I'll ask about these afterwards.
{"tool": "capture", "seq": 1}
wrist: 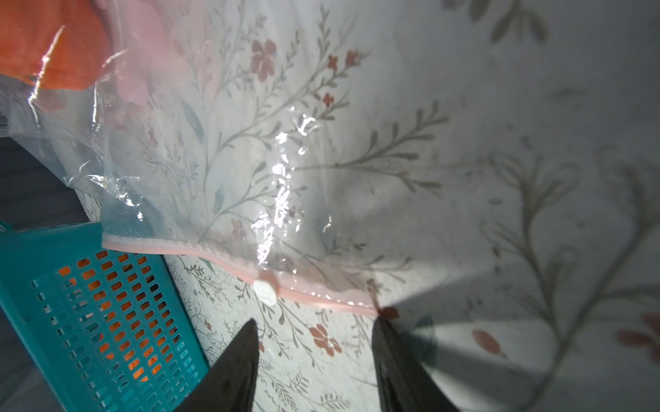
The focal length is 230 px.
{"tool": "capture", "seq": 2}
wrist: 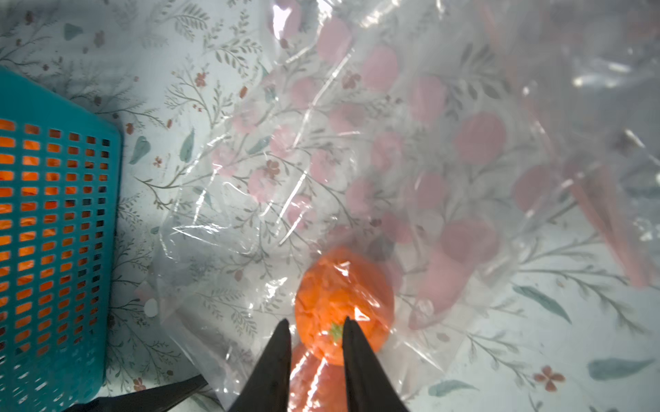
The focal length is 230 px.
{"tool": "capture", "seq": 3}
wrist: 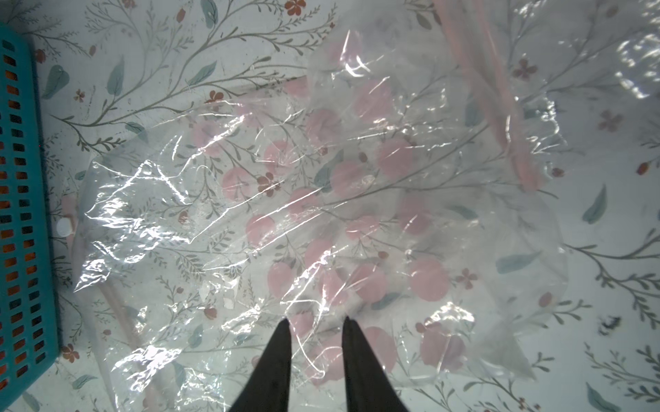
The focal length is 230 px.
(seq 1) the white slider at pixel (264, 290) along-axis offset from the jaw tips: 4 cm
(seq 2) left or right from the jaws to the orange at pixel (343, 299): right
